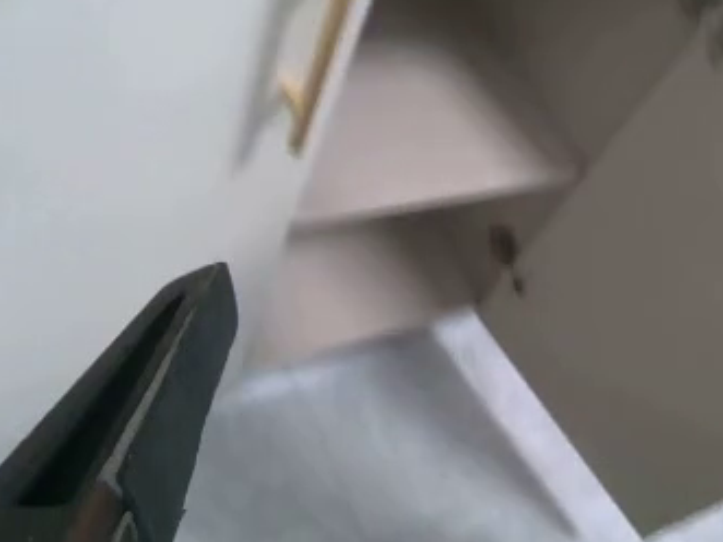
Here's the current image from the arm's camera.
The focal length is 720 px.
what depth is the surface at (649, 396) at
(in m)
0.790
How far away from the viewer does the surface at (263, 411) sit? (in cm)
94.6
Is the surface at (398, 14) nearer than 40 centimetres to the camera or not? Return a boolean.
false
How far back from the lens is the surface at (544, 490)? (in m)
1.020
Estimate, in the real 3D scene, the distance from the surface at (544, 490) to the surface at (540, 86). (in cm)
58.3
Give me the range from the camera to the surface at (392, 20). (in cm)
83.1
